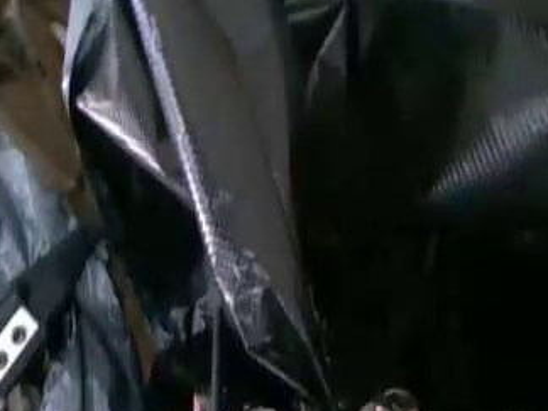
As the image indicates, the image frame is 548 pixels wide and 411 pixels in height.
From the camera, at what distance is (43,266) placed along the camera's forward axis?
7.89 inches

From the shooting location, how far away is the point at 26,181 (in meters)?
0.205

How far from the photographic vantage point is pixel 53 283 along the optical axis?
0.200m

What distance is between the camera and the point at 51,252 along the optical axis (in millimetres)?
203

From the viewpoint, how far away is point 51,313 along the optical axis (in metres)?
0.197

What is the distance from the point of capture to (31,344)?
19.2cm

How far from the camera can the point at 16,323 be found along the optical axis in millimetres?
192
